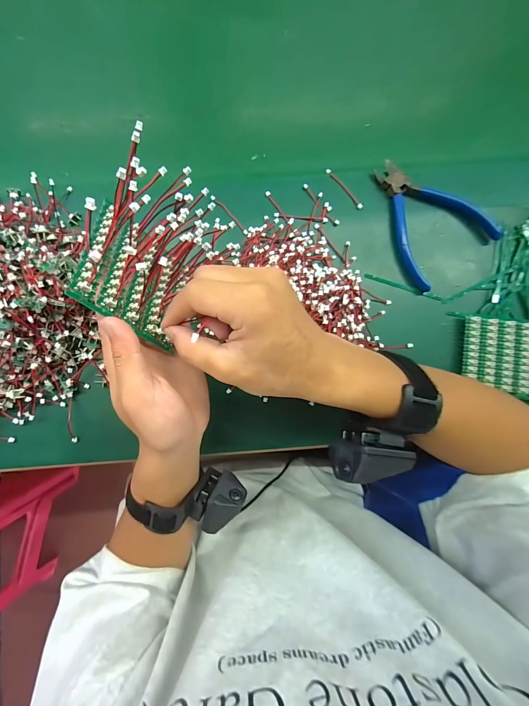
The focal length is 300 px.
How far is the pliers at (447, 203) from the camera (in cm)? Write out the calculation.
Edge pixels: (372, 175), (502, 235)
Real size across the view ≈ 15.4 cm
Size in the image = sqrt((502 - 372)^2 + (235 - 175)^2) = 143 px
Distance from the camera = focal length * real size / size in the image = 300 * 15.4 / 143 = 32.3 cm
